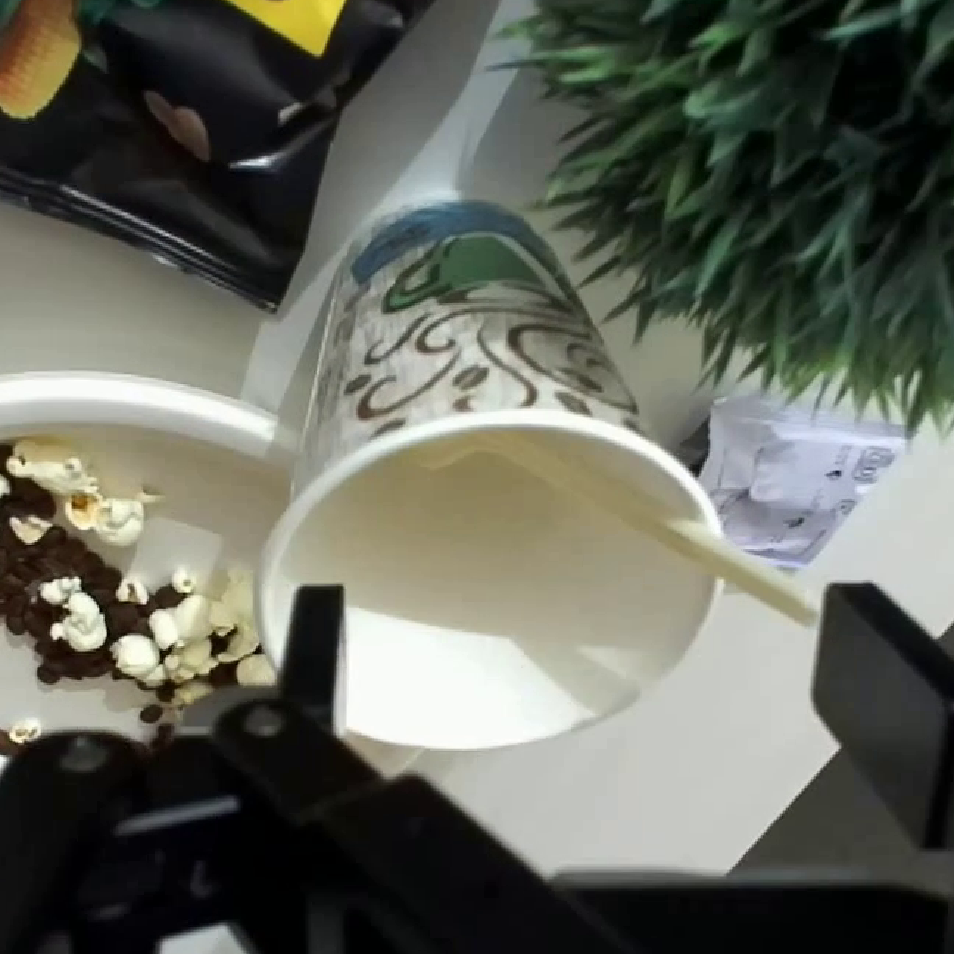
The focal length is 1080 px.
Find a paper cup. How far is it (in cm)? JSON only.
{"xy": [523, 607], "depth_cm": 23.8}
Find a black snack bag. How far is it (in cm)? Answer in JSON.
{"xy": [124, 99], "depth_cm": 22.8}
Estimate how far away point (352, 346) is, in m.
0.221
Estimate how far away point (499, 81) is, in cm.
24.6
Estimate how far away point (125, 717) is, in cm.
40.0
